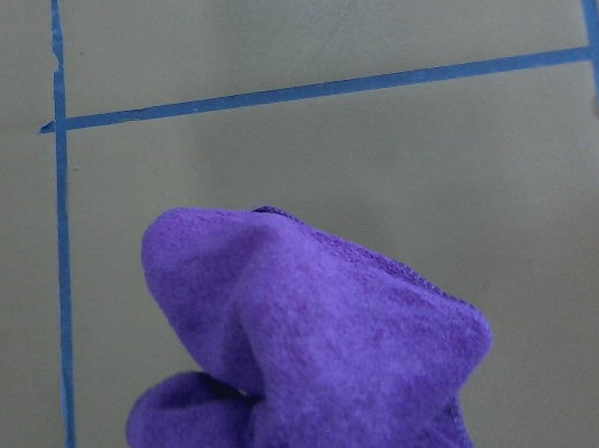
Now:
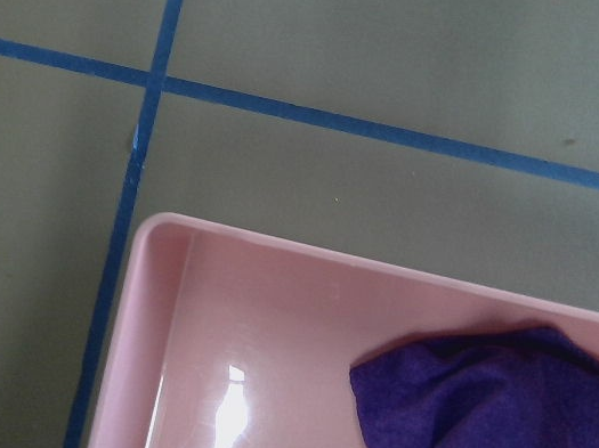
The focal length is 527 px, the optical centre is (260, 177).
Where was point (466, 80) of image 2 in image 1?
out of view
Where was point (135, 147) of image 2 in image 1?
out of view
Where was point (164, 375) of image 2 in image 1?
out of view
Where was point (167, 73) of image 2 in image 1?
out of view
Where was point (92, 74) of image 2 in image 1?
[538, 66]
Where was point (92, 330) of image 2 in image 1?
out of view
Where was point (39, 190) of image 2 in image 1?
[530, 179]
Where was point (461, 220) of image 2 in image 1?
out of view
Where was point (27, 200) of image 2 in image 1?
[523, 190]
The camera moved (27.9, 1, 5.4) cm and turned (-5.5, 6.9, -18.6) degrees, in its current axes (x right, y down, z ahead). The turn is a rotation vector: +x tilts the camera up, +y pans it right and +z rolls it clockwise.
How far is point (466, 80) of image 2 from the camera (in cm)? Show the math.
Match in image 1: out of view, so can't triangulate
Depth by eye ~ 32.9 cm
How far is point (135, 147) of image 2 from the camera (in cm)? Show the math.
Match in image 1: out of view, so can't triangulate
Depth by eye ~ 33.3 cm
